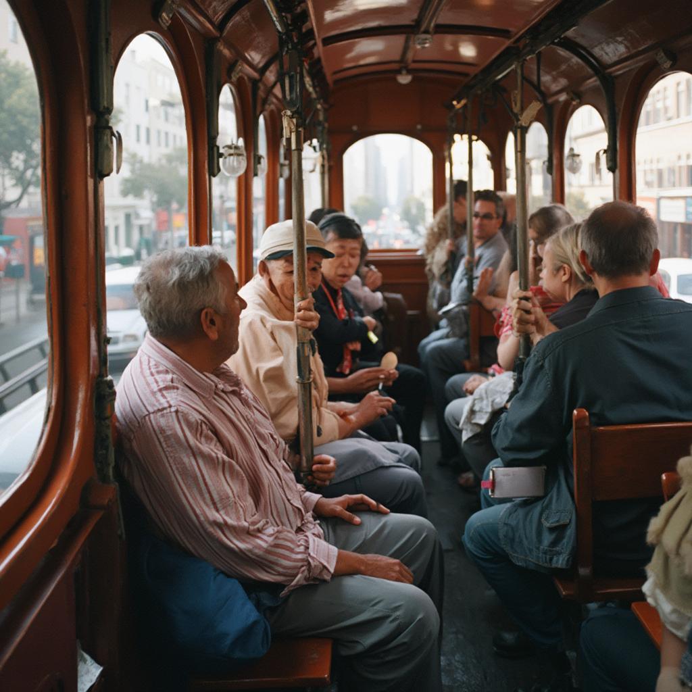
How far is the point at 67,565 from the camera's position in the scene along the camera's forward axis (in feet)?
5.66

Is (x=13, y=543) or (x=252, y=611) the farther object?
(x=252, y=611)

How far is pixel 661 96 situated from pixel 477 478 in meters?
2.28

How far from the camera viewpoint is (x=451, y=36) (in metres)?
5.30

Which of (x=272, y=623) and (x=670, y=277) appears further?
(x=670, y=277)

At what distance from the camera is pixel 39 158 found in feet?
6.15

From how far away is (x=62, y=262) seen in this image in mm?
1952

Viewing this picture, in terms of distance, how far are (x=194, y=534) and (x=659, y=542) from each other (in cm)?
102

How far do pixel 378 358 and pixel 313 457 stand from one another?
2.96 m

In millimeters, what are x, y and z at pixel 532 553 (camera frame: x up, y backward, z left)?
(-598, -2482, -539)

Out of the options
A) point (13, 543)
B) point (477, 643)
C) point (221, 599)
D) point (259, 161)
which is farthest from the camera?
point (259, 161)

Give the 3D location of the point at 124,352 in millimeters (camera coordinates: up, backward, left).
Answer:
(-22, -2891, 746)

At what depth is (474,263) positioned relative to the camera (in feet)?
18.7

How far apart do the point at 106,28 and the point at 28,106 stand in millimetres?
294

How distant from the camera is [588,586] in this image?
2355 mm

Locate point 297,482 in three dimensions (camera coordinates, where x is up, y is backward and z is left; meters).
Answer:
(-0.45, -2.86, 0.16)

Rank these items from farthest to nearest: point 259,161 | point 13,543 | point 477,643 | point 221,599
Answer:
point 259,161
point 477,643
point 221,599
point 13,543

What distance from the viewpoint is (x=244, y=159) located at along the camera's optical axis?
151 inches

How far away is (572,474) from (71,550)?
1374mm

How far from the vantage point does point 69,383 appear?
1.94 m

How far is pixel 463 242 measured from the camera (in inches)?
255

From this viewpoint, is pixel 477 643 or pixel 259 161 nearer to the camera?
pixel 477 643

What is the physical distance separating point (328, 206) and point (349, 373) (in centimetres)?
357
